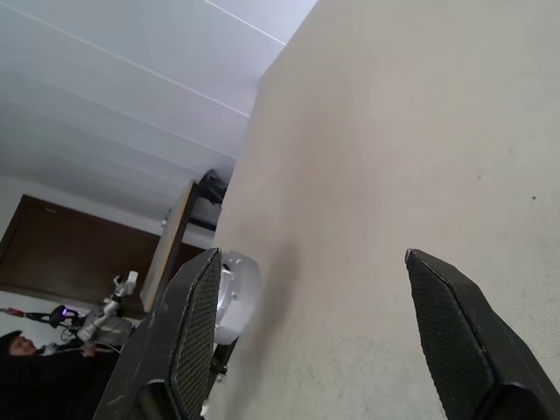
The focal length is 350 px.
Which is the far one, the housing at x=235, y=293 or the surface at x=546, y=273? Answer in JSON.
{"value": "housing at x=235, y=293"}
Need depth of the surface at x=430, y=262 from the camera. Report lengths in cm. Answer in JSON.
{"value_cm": 9.3}
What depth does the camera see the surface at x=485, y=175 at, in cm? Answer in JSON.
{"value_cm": 19.0}
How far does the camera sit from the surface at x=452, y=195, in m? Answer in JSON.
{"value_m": 0.205}
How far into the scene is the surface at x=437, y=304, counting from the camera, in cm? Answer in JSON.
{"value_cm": 8.4}
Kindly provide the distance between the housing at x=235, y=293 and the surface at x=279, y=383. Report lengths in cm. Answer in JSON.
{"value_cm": 9.4}
